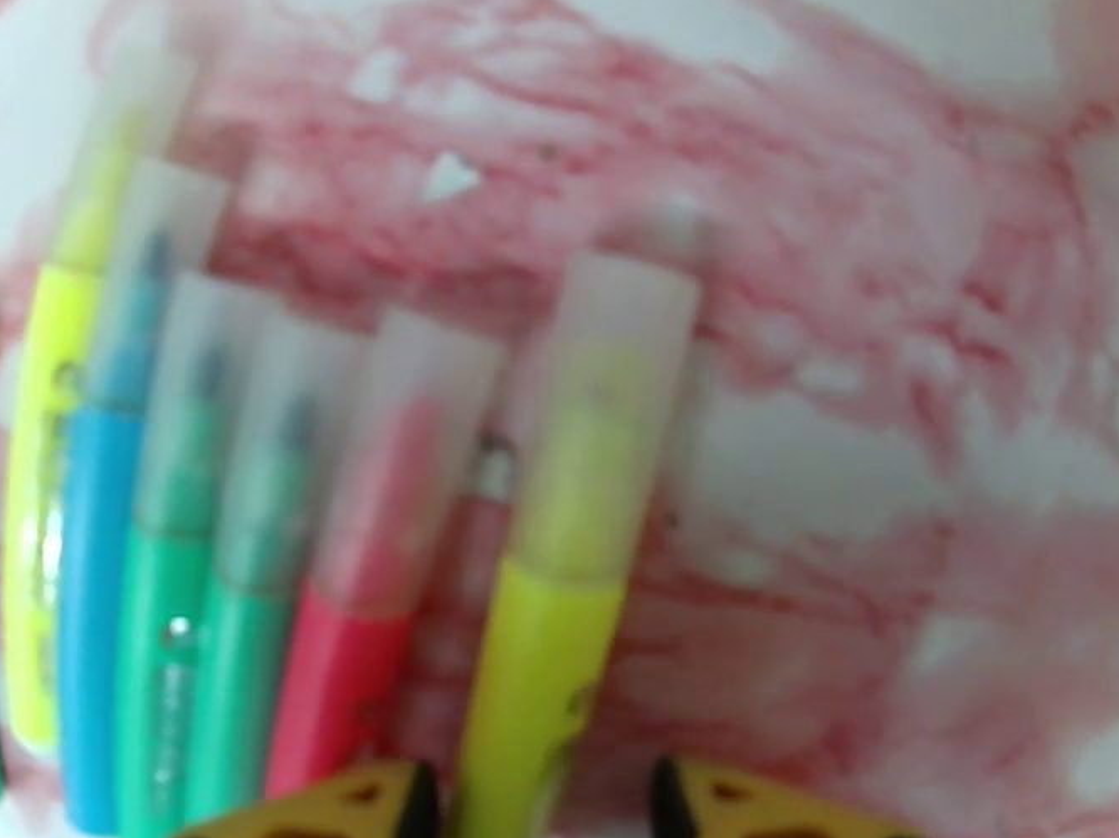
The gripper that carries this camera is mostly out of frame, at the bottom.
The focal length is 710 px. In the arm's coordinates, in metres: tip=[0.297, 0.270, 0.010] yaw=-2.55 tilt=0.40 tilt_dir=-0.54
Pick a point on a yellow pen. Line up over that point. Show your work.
Yellow pen: at (538, 672)
Spot straight below the gripper: (568, 797)
Error right in the image ~ -0.002 m
Error up in the image ~ 0.024 m
Image right, in the arm's axes = (cos(yaw), sin(yaw)) = (cos(-2.55), sin(-2.55)) = (-0.830, -0.558)
Image up, in the arm's axes = (-sin(yaw), cos(yaw)) = (0.558, -0.830)
Move = error right * image right + error up * image up = -0.002 * (-0.830, -0.558) + 0.024 * (0.558, -0.830) = (0.015, -0.019) m
Target = tip + move = (0.297, 0.270) + (0.015, -0.019) = (0.312, 0.251) m
Distance to move = sqrt(0.015**2 + (-0.019)**2) = 0.024 m
Lined up before the move (within 0.02 m)? 0.024 >= 0.02, so no
